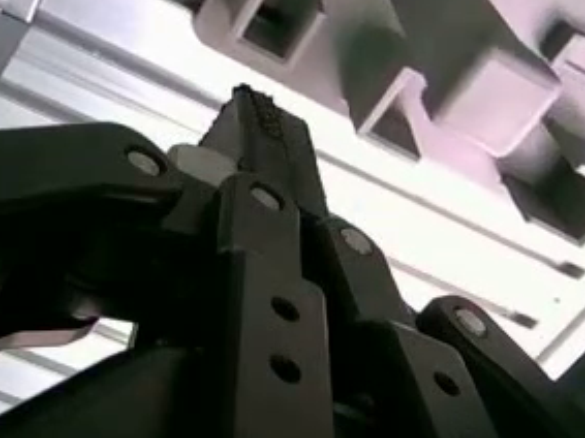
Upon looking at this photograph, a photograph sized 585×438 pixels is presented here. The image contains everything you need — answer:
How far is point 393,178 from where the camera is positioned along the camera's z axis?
0.419 m

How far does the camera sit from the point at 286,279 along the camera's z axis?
101mm

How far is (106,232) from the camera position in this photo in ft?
0.357

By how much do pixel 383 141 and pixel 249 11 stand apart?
8.1 centimetres

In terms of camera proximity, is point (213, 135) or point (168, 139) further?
point (168, 139)

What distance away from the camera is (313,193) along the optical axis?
13.9 centimetres

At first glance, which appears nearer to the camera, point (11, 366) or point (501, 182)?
point (501, 182)

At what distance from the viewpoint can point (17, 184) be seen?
0.095m

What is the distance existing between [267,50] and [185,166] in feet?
0.683

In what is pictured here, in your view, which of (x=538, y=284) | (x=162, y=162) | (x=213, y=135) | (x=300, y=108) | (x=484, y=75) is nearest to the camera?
(x=162, y=162)

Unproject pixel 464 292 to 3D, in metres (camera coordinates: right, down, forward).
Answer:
(0.093, 0.040, 0.463)

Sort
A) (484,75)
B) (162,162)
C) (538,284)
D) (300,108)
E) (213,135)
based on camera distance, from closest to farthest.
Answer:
1. (162,162)
2. (213,135)
3. (484,75)
4. (300,108)
5. (538,284)

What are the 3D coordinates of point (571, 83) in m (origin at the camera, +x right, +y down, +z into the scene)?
(0.126, -0.062, 0.388)

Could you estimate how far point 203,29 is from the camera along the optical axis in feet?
1.196

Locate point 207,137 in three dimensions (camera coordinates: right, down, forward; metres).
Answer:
(-0.017, -0.016, 0.161)

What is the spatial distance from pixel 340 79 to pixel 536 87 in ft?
0.510

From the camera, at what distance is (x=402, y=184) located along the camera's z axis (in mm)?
421

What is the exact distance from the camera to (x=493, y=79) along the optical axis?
0.764ft

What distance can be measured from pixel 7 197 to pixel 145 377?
2.7cm

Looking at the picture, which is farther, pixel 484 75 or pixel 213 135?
pixel 484 75

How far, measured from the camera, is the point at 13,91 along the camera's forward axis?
1.244 feet

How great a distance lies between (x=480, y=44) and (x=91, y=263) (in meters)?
0.155

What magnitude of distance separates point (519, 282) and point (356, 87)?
0.520 ft
